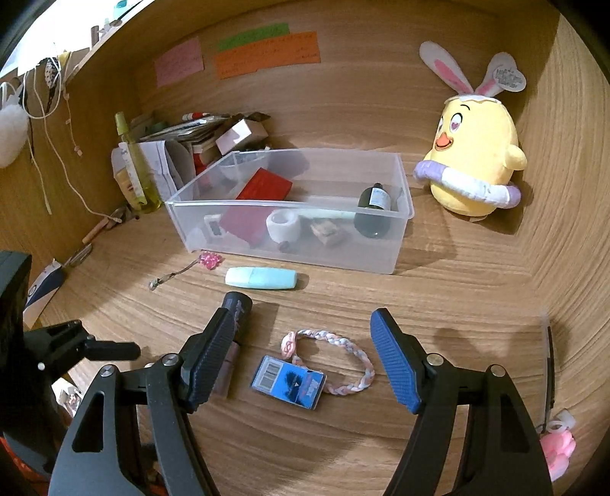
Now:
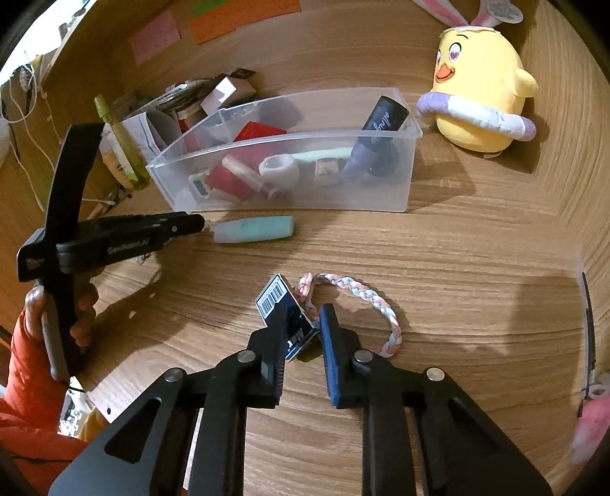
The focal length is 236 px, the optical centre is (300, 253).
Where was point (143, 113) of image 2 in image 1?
[161, 142]
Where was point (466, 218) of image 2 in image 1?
[444, 280]
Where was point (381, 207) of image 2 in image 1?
[371, 269]
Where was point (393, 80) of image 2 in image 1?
[397, 140]
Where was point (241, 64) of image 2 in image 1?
[258, 107]
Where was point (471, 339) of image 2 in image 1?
hidden
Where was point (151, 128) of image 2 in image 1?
[167, 157]
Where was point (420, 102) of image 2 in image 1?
[418, 169]
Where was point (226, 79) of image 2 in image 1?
[242, 121]
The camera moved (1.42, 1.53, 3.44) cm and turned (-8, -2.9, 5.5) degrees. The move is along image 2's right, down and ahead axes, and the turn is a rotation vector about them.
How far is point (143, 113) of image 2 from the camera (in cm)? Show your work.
Same point in image 1: (161, 142)
Lens distortion: too large to triangulate
Depth: about 26.1 cm
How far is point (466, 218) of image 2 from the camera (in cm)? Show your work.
Same point in image 1: (444, 280)
Lens distortion: too large to triangulate
Depth: about 16.7 cm
